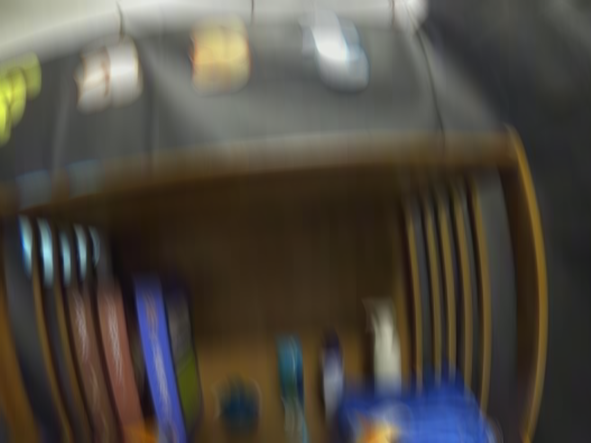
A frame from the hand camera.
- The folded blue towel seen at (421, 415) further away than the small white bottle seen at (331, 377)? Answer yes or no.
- No.
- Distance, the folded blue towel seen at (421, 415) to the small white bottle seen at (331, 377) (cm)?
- 21 cm.
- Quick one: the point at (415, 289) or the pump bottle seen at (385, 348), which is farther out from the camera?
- The point at (415, 289).
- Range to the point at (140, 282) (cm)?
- 64 cm.
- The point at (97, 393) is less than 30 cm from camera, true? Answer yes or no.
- No.
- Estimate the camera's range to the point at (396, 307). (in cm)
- 66 cm.
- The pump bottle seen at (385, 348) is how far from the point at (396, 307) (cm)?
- 12 cm.
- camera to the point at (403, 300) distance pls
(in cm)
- 66 cm.
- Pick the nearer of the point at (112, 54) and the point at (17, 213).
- The point at (17, 213).
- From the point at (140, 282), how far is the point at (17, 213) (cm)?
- 33 cm.
